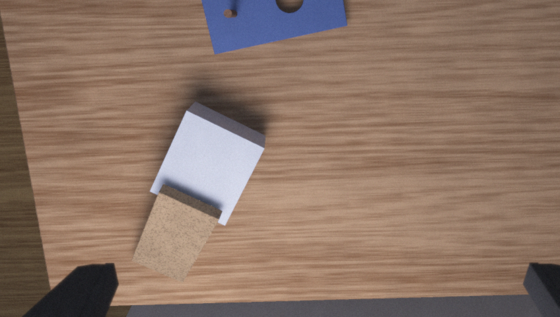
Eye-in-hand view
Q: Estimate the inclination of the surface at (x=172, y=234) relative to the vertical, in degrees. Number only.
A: 62
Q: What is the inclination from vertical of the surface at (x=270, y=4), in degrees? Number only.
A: 90
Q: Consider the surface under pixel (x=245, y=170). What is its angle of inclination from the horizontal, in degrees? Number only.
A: 0
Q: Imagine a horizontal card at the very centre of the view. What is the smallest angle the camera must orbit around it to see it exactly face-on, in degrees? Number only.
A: 16
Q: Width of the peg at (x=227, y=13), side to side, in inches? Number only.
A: 0.3
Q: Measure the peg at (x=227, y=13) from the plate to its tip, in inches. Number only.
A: 2.3
